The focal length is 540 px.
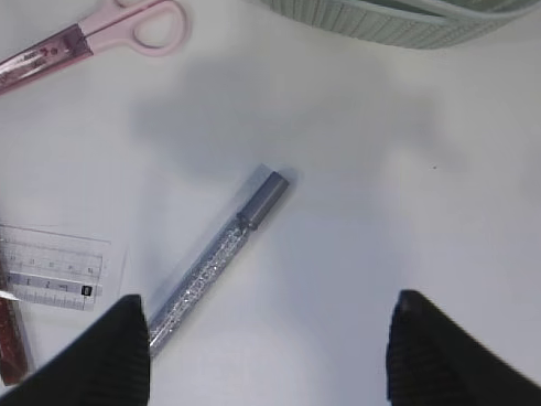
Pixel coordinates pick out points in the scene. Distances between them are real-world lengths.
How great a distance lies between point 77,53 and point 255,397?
20.9cm

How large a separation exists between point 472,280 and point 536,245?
0.041 m

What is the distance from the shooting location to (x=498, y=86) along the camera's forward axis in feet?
0.994

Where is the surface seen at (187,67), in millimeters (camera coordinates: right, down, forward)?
(-46, -75, 299)

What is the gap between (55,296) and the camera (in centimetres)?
29.4

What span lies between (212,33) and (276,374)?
7.50 inches

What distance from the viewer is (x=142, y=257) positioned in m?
0.296

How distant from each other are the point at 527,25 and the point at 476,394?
0.926 feet

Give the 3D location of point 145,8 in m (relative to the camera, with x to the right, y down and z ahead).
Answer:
(-0.068, -0.107, 0.297)

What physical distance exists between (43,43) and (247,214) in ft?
0.470

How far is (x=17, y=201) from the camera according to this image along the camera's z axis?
0.966ft

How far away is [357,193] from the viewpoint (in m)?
0.300

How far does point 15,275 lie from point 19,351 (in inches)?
1.56

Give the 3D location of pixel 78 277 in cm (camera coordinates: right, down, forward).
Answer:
(-10.3, 4.0, 29.4)

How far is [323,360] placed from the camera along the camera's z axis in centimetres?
29.7

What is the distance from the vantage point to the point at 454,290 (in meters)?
0.300

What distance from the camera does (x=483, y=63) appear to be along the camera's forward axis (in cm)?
30.3

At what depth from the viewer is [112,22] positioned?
29.5 centimetres
